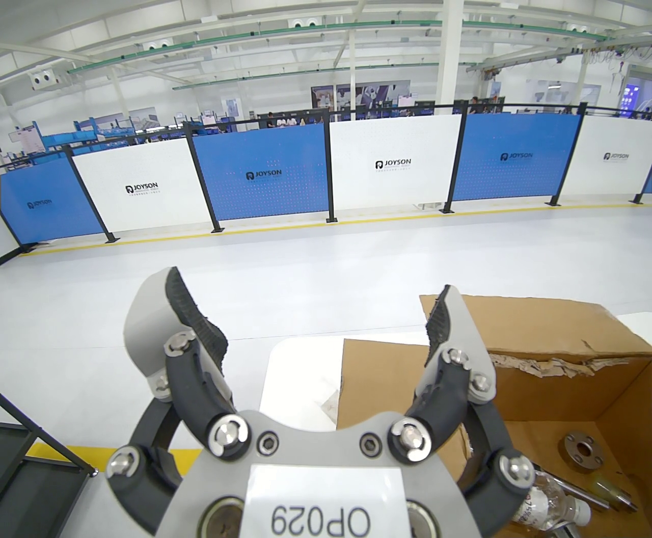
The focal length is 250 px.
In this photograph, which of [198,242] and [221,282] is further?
[198,242]

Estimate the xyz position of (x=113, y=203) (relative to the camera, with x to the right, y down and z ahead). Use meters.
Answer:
(-2.317, -0.819, 2.668)

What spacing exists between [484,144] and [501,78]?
8.91 m

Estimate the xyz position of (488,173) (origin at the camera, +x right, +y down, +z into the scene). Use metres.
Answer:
(1.965, -1.153, 2.697)

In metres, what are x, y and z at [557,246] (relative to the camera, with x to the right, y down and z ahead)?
(2.235, -0.265, 2.128)

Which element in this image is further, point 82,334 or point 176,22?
point 176,22

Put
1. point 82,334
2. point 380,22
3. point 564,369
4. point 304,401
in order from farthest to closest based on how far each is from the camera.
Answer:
point 380,22 → point 82,334 → point 304,401 → point 564,369

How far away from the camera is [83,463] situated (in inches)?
33.74

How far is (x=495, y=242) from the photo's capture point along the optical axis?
7.383 feet

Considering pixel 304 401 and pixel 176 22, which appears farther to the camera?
pixel 176 22

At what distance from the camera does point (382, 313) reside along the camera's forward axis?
1.53 meters

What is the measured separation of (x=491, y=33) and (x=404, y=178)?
8.20 meters

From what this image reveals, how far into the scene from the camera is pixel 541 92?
746.9 centimetres

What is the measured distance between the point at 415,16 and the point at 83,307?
8.78 m

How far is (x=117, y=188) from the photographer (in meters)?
2.59

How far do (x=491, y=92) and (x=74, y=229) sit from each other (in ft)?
40.23

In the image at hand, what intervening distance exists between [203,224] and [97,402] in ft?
7.22

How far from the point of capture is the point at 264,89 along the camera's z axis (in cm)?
757.5

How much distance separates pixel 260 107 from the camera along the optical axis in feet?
25.65

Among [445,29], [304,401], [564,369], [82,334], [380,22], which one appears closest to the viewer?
[564,369]

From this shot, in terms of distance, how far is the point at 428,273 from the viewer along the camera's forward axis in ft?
6.15

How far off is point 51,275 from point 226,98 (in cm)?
775.0

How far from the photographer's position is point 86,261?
2.44 meters
